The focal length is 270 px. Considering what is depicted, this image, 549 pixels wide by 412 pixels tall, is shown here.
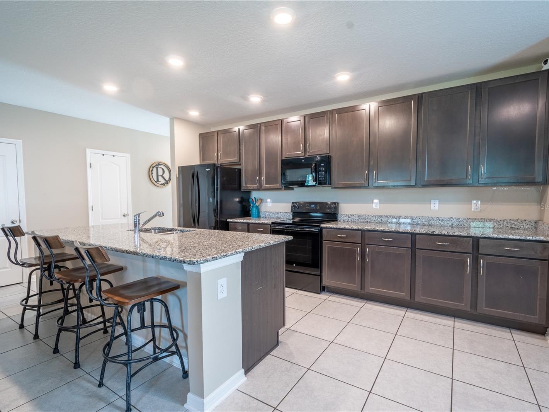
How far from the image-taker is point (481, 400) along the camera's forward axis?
1663 mm

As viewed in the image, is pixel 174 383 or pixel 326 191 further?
pixel 326 191

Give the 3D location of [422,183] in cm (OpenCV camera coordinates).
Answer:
(164, -26, 305)

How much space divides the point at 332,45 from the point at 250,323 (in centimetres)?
235

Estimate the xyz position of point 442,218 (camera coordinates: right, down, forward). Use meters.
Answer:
(1.95, 0.15, 3.19)

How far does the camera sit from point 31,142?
389 centimetres

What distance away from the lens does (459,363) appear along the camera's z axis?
80.0 inches

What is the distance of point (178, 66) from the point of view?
2618 millimetres

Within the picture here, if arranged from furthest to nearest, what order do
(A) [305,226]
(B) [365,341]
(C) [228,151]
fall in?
(C) [228,151] → (A) [305,226] → (B) [365,341]

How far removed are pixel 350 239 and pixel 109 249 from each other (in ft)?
8.09

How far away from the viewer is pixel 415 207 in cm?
335

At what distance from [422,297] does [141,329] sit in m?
2.70

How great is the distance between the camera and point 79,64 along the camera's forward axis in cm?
253

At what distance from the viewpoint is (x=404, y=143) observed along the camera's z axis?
3.11m

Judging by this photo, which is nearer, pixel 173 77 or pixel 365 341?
pixel 365 341

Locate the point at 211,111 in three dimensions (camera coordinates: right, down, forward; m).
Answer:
(-0.97, -1.45, 4.08)

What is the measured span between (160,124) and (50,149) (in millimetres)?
1776

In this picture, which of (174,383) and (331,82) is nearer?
(174,383)

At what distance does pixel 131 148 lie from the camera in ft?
17.3

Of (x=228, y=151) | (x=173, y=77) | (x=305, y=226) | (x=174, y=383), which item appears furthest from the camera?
(x=228, y=151)

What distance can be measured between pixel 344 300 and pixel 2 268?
470cm

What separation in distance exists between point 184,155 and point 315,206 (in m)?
2.39

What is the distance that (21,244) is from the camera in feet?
12.3
